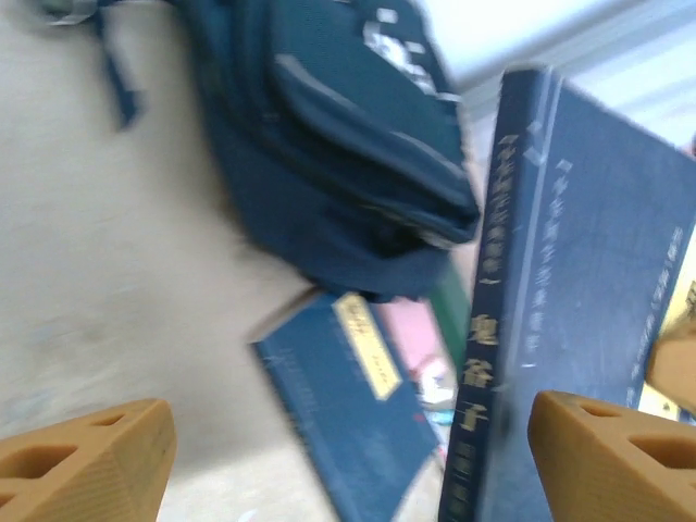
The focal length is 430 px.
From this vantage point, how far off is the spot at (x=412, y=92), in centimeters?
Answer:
43.4 cm
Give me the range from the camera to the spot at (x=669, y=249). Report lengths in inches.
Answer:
5.1 in
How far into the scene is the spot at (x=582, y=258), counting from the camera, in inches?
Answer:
4.1 in
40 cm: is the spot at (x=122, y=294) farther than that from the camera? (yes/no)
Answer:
No
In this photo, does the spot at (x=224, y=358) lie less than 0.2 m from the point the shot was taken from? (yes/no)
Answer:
No
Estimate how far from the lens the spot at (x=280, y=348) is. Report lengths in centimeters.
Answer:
28.8 cm
